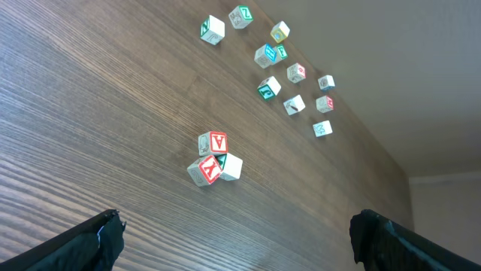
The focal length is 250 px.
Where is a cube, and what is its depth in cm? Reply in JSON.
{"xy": [213, 27], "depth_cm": 39.1}
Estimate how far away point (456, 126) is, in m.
0.690
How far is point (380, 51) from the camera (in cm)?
56.6
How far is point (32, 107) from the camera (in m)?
0.237
